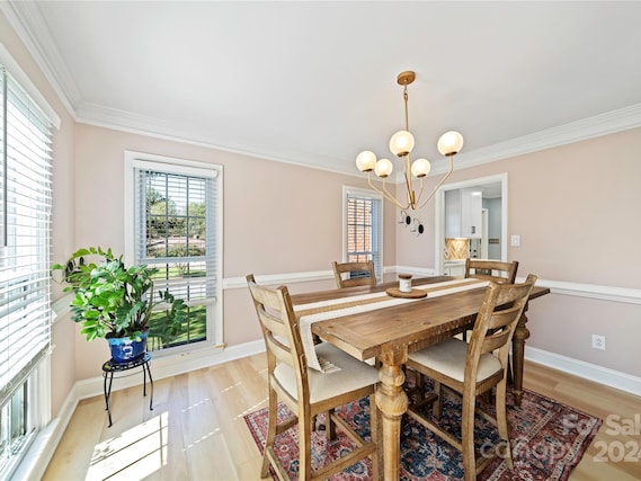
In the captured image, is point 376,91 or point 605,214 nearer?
point 376,91

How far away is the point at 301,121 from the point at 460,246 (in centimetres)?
399

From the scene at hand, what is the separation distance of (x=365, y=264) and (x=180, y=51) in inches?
81.8

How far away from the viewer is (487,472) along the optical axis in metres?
1.45

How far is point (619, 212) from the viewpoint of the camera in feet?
7.56

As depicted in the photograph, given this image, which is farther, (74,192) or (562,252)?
(562,252)

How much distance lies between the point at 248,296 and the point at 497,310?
2.31 metres

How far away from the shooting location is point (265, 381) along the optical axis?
2.40 meters

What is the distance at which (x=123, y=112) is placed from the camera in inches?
87.9

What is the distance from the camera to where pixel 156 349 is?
255 cm

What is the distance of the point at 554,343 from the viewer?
266 cm

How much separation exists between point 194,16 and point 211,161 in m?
1.53

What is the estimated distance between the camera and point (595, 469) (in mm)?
1486

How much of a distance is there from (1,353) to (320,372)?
4.41 ft

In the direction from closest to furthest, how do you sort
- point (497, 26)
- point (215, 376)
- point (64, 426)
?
point (497, 26)
point (64, 426)
point (215, 376)

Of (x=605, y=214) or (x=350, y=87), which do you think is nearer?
(x=350, y=87)

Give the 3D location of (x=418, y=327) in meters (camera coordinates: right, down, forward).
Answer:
(0.46, 0.41, 1.22)

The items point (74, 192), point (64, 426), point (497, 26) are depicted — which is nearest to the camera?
point (497, 26)

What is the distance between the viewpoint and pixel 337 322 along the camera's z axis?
1.30 meters

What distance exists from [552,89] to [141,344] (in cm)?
353

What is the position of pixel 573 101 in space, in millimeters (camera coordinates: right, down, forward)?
(2017, -1102, 2095)

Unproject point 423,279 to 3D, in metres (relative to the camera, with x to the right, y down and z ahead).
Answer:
(0.98, 0.38, 2.51)

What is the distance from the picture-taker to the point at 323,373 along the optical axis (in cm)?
132
